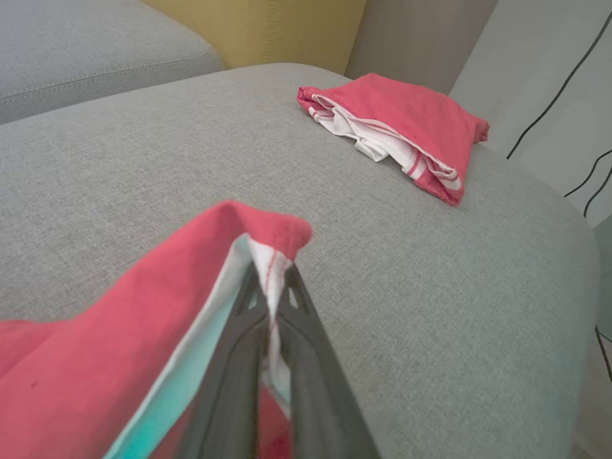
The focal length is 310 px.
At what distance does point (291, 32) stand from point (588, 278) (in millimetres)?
560

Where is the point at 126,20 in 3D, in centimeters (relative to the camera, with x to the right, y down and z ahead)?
(-29.8, -35.0, 49.1)

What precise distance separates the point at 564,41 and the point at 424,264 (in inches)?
32.80

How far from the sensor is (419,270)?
22.5cm

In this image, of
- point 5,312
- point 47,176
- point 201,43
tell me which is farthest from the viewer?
point 201,43

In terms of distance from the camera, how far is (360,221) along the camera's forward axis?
0.239m

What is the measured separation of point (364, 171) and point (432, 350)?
0.160 metres

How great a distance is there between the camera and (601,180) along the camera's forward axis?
0.791 meters

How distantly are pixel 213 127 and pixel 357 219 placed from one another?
0.154m

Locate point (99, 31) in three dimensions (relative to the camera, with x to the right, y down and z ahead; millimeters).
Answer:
(-314, -304, 442)

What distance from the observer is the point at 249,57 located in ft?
1.919

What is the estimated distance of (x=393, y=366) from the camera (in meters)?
0.172

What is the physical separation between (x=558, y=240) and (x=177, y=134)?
36.8 centimetres

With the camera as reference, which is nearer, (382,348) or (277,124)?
(382,348)

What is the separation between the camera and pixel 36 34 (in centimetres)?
39.3

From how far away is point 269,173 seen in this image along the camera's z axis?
249mm

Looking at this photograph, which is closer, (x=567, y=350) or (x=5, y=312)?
(x=5, y=312)

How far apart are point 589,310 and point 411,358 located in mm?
195

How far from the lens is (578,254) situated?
31.4 centimetres

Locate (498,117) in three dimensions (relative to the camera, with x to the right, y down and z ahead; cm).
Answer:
(50.5, -29.6, 87.9)

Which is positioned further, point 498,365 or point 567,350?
point 567,350

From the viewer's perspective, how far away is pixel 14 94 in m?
0.337

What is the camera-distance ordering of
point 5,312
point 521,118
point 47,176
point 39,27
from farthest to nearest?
point 521,118
point 39,27
point 47,176
point 5,312
